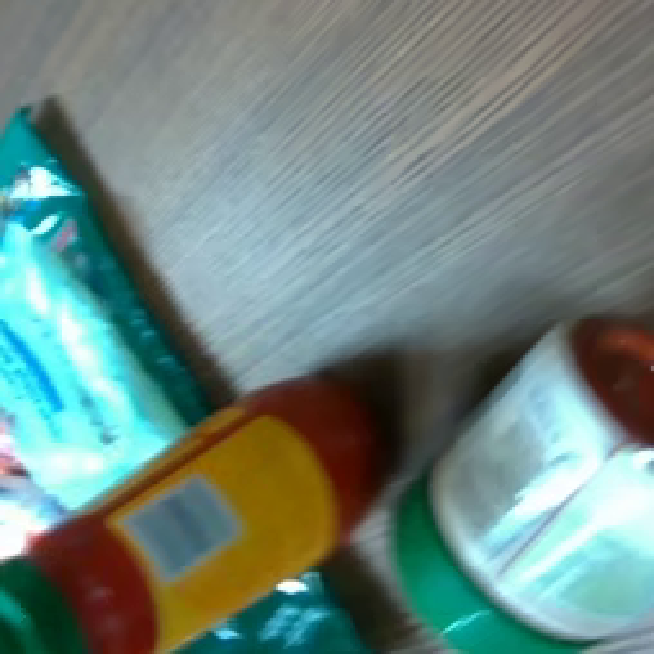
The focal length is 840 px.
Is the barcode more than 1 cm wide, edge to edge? yes
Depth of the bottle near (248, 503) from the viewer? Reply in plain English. The bottle near (248, 503) sits 24.2 cm from the camera.
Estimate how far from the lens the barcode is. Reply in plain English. Relative to the camera, the barcode sits at a depth of 22.9 cm.
